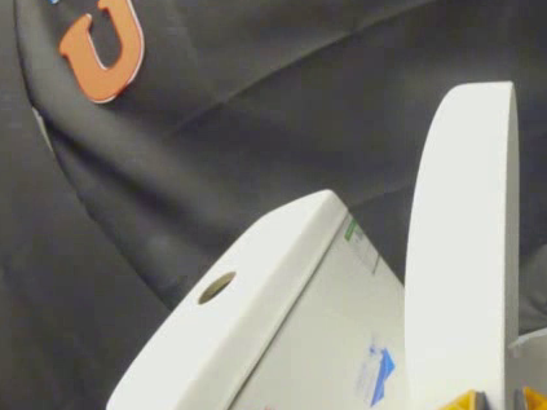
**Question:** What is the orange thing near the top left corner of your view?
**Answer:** A letter-shaped piece

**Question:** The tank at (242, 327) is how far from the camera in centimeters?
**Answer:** 30.1cm.

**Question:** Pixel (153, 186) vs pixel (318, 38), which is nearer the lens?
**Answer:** Pixel (318, 38).

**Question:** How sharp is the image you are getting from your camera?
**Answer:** The image is somewhat soft, with little fine detail.

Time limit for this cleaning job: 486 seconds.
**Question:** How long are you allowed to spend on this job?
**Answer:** You have 486 seconds for this job.

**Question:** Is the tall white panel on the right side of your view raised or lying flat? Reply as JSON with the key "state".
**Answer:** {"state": "raised"}

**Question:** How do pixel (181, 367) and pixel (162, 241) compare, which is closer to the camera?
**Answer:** Pixel (181, 367).

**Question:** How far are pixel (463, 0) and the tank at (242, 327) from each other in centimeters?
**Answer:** 73.9cm.

